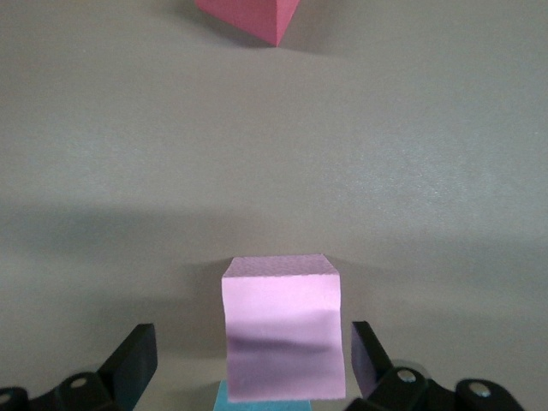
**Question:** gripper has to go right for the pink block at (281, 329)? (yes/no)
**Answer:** Yes.

